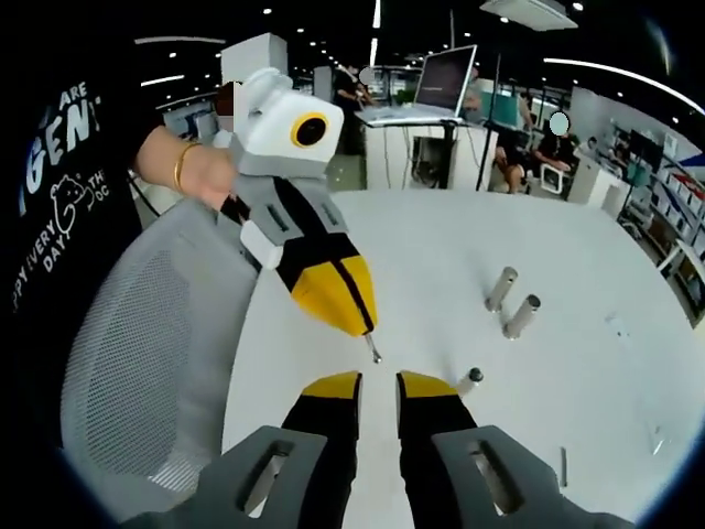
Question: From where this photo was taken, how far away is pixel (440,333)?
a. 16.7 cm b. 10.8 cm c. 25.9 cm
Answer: c

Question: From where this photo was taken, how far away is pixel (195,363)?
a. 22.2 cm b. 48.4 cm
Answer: a

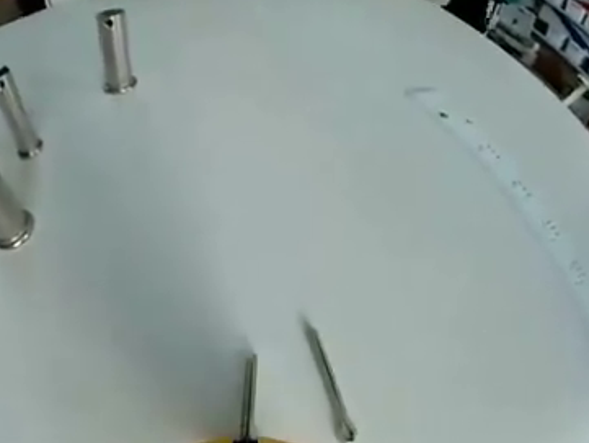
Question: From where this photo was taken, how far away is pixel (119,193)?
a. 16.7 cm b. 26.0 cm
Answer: a

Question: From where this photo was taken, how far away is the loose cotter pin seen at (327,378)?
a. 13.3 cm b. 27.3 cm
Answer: a

